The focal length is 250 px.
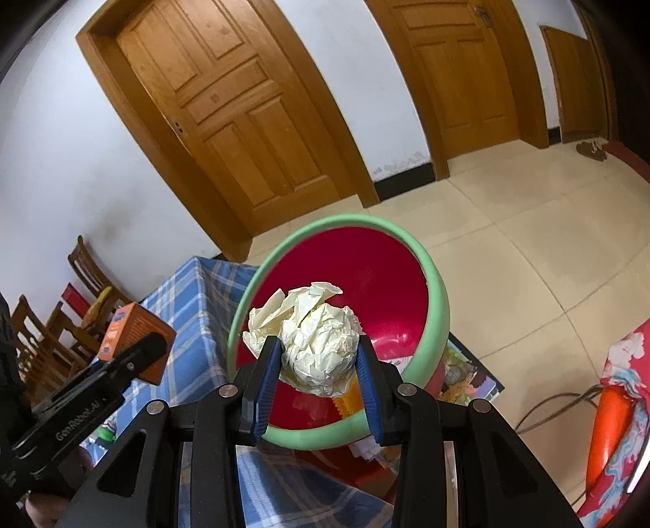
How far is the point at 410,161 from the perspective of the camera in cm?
114.3

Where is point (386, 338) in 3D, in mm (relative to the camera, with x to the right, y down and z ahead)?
(116, 105, 419)

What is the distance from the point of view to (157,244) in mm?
1403

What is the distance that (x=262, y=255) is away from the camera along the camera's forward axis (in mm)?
1479

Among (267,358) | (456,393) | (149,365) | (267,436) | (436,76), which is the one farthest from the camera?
(436,76)

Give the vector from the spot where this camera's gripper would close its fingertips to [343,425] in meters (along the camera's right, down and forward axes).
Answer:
(0.015, 0.061, 0.016)

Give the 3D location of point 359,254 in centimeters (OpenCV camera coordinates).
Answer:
(5.0, -2.9, 30.6)

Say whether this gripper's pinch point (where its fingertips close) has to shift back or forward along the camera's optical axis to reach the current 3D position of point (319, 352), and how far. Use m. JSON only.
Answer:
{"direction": "back", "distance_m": 0.023}

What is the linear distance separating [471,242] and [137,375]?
103.1 centimetres

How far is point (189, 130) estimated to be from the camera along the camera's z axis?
1149mm

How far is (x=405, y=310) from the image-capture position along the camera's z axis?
370 millimetres

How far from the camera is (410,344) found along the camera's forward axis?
0.393m

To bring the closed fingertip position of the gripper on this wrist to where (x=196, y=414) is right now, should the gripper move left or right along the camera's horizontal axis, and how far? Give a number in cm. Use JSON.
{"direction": "left", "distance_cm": 3.9}

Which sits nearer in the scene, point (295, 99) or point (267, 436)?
point (267, 436)

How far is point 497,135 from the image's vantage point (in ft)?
3.727

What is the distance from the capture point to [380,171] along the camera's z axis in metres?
1.182

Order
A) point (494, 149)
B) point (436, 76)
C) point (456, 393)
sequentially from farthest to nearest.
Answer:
point (494, 149), point (436, 76), point (456, 393)

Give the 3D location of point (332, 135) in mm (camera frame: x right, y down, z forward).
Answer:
(66, -689, 1077)

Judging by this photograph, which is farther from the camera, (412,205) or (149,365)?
(412,205)

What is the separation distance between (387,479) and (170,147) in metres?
1.615

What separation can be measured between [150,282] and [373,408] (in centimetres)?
202.9

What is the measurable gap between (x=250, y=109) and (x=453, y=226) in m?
1.184

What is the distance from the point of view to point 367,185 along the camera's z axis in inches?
48.38

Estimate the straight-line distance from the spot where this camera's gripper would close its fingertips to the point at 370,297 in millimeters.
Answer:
252

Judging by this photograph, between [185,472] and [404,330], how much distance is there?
380 mm

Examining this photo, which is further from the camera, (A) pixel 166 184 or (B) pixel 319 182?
(B) pixel 319 182

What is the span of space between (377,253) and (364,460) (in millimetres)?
320
